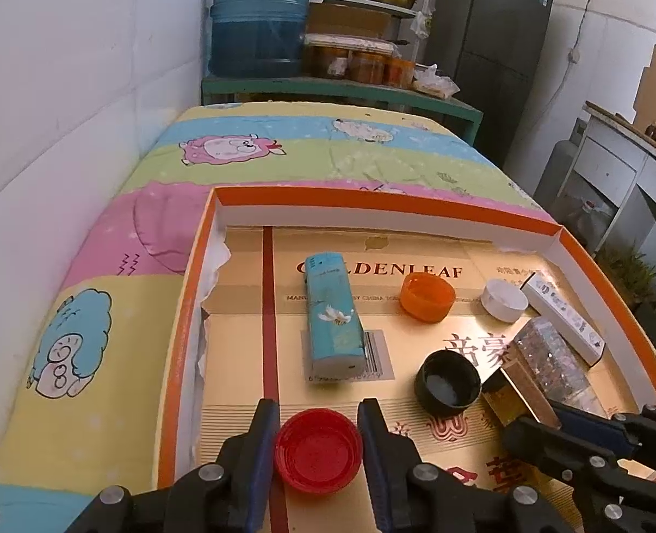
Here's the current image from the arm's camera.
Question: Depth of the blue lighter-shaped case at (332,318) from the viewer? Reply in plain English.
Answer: 14.7 cm from the camera.

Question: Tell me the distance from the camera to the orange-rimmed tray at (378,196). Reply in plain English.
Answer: 22.7 cm from the camera.

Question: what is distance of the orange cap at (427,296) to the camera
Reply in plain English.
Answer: Around 18.3 cm.

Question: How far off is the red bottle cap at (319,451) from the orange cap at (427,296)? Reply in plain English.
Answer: That's roughly 10.9 cm.

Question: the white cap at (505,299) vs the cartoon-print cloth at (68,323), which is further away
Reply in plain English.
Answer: Looks like the white cap.

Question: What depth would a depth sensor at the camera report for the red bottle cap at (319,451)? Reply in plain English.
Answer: 10.5 cm from the camera.

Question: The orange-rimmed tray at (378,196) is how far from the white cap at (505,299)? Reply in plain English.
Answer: It's about 10.8 cm.

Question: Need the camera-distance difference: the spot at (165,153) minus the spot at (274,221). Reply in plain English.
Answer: The spot at (165,153) sits 11.8 cm further back.

